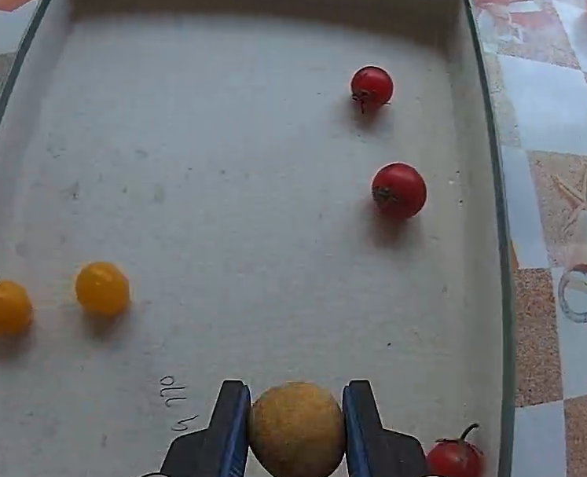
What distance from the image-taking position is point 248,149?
0.206 metres

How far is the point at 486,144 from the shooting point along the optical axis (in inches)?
7.63

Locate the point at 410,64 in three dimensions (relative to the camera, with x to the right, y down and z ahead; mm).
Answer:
(60, -90, 234)

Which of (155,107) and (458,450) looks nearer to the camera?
(458,450)

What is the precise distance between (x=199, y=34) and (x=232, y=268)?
0.122 m

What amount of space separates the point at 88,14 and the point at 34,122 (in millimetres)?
71

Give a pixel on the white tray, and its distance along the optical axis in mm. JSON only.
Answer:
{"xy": [486, 174], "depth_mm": 192}

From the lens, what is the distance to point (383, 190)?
188 millimetres

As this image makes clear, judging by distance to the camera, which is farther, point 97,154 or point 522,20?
point 522,20

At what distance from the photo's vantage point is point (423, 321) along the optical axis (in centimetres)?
19.2

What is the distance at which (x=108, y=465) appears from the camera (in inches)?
6.33

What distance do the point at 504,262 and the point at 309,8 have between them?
0.533 ft

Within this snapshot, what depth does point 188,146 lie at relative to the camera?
8.04 inches

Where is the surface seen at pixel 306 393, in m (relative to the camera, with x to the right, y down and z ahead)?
(0.003, 0.037, 0.111)

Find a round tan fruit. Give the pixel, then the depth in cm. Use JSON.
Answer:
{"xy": [297, 434], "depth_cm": 10.3}

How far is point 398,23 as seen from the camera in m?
0.242

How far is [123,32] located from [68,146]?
0.069 m

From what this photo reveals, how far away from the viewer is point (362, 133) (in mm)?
216

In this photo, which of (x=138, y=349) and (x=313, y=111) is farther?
(x=313, y=111)
